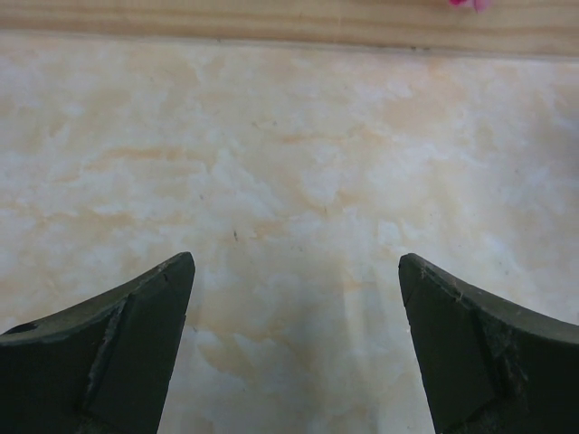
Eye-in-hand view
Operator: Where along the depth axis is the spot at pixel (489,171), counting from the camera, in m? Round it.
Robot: around 0.24 m
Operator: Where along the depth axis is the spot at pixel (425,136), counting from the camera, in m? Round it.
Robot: around 0.25 m
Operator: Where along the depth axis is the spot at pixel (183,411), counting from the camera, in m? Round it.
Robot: around 0.16 m
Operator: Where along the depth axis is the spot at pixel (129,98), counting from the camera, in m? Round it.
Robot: around 0.26 m
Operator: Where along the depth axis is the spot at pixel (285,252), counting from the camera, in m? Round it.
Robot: around 0.20 m
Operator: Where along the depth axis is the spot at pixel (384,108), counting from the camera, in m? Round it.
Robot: around 0.26 m
